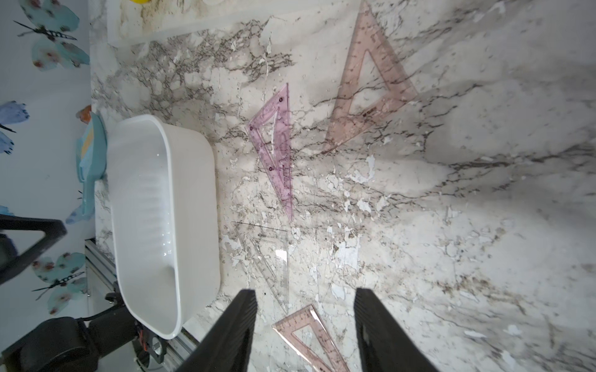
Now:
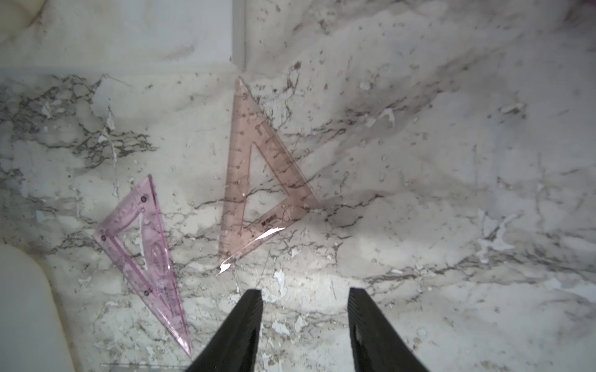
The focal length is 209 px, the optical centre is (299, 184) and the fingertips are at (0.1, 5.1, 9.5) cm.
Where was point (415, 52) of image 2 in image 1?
out of view
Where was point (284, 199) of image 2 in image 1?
[385, 94]
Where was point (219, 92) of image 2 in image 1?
[347, 14]
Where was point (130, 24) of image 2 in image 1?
out of view
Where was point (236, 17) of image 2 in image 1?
out of view
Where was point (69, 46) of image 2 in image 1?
out of view
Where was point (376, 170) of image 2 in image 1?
[478, 61]
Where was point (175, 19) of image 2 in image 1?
out of view
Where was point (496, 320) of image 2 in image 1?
out of view
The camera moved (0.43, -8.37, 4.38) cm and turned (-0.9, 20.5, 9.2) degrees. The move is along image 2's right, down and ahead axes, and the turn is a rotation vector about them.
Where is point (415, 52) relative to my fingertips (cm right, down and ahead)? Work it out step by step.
Same point in image 1: out of view, so can't triangulate
Depth by eye ~ 11.0 cm
Right of the camera ~ 6.1 cm
Down from the camera ~ -6.5 cm
Offset = (right, down, depth) - fingertips = (6.1, -6.5, 11.0) - (0.1, 5.1, 9.5) = (6.0, -11.6, 1.5) cm
Between the fingers? no
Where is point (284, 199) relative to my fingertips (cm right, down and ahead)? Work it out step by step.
Same point in image 1: (385, 94)
Lens distortion: small
Without the rotation = (385, 94) rotated by (0.9, -20.5, -9.2) degrees = (292, 90)
Shift in y = 90 - 199 = -109 px
Pixels from centre = 90 - 184 = -94 px
Depth = (focal length * move down - pixels from centre * move ahead) / shift = (209 * (-8.37) - (-94) * 4.38) / (-109) = (-1749.33 - (-411.72)) / (-109) = -1337.61 / (-109) = 12.3 cm
Right of the camera = (x - centre x) * depth / focal length = (284 - 299) * 12.3 / 209 = -0.9 cm
Down from the camera = (y - centre y) * depth / focal length = (199 - 184) * 12.3 / 209 = 0.9 cm
Offset = (right, down, depth) - fingertips = (-0.9, 0.9, 12.3) - (0.1, 5.1, 9.5) = (-1.0, -4.2, 2.8) cm
Between the fingers? no
